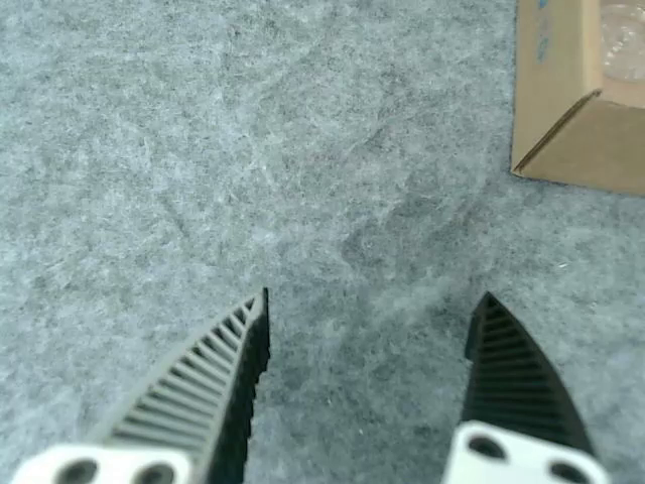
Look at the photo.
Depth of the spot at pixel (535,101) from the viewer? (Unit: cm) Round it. roughly 16 cm
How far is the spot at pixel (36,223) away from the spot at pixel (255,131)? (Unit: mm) roughly 88 mm
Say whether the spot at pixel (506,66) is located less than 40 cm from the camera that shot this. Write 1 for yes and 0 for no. 1
